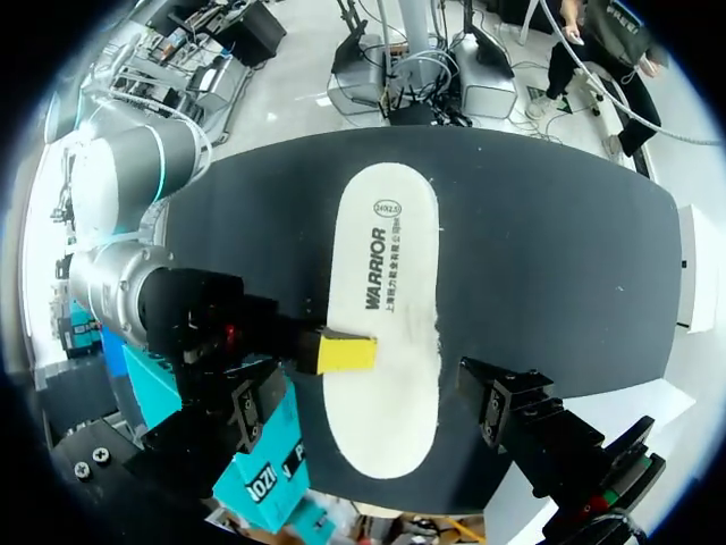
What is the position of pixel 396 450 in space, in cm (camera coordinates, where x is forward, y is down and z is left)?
(15.4, 13.6, -2.1)

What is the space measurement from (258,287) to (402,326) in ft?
0.92

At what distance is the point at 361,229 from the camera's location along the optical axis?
149 millimetres

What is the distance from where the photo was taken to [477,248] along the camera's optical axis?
0.27 m

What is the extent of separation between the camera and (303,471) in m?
0.34

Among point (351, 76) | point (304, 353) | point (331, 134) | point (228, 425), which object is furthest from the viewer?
point (351, 76)

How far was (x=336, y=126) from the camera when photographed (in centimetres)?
104.4

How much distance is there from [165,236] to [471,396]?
2.229ft

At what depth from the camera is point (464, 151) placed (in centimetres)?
26.5

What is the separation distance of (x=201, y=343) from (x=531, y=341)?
1.127ft

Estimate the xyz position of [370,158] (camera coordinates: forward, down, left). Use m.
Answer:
(0.297, -0.163, -0.001)

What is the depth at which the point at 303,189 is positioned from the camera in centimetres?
32.3

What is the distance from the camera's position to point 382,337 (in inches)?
5.96

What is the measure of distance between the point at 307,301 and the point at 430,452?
302 mm

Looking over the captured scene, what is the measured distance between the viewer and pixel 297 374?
1.117ft

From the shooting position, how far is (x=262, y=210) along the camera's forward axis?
0.34 metres

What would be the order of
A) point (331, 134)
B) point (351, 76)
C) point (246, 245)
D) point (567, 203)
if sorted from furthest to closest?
point (351, 76) > point (246, 245) > point (331, 134) > point (567, 203)

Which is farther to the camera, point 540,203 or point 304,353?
point 540,203

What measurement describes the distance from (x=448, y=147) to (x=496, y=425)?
1.020 ft

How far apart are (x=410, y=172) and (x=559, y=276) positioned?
0.25 m

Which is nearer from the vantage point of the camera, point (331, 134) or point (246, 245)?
point (331, 134)

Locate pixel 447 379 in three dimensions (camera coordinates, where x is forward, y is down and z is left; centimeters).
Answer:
(28.6, 13.3, -10.3)

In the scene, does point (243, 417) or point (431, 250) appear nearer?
point (243, 417)
